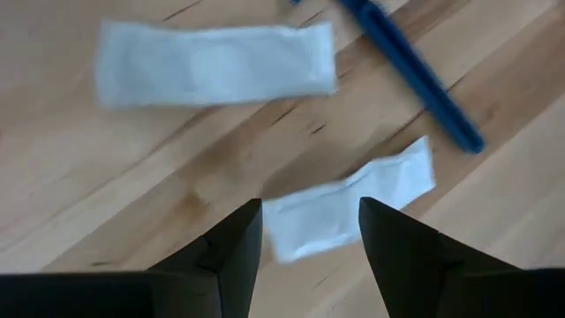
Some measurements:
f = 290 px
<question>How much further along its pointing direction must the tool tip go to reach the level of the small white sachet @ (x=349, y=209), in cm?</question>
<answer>1.2 cm.</answer>
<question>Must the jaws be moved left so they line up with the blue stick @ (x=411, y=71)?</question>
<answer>No.</answer>
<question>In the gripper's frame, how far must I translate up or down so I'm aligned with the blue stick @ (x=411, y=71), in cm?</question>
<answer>Up 4.8 cm.</answer>
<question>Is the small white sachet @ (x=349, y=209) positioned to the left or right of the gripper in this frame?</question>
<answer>Right.</answer>
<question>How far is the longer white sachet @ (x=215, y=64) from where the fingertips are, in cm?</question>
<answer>6.6 cm.</answer>
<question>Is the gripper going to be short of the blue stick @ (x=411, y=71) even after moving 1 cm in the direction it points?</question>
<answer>Yes.</answer>
